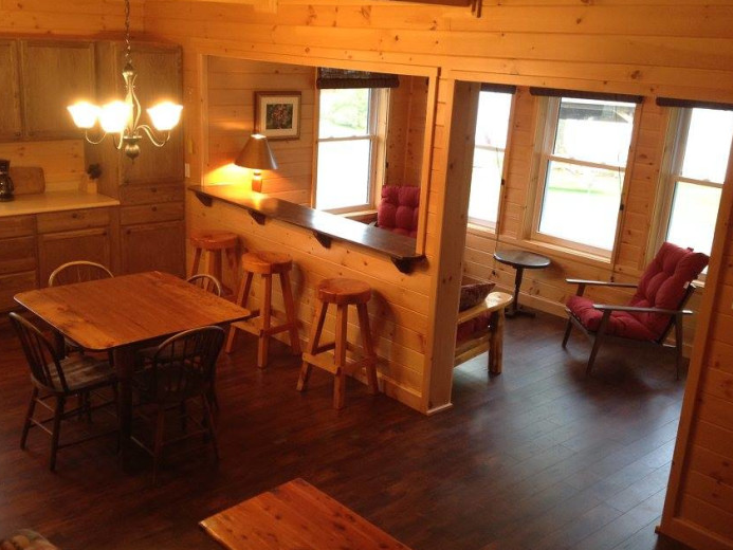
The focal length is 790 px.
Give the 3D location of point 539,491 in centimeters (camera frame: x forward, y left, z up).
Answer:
(409, -89, -111)

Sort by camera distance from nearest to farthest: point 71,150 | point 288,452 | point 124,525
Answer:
point 124,525
point 288,452
point 71,150

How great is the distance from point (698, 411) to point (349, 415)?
200 centimetres

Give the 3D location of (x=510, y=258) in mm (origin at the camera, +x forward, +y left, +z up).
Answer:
(6702, -1209, 138)

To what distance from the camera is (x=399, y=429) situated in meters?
4.65

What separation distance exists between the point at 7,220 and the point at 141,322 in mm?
2345

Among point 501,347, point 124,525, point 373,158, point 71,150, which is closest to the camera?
point 124,525

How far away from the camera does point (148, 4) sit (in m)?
6.61

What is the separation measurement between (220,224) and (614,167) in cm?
324

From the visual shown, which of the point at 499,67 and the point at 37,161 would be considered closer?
the point at 499,67

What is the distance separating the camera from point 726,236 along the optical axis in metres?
3.37

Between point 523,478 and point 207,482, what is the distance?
1639 mm

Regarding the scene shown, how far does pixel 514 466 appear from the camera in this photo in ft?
14.1

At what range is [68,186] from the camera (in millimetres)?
6533

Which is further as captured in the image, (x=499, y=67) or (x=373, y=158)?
(x=373, y=158)

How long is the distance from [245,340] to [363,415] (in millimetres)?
1453

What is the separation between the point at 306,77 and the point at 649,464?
4.21m

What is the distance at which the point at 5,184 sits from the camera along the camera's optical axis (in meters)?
5.99

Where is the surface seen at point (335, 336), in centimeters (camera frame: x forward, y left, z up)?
(497, 19, -39)

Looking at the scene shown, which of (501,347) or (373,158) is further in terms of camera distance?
(373,158)

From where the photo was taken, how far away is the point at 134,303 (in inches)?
169

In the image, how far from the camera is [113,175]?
247 inches

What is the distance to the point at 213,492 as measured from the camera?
3892 mm
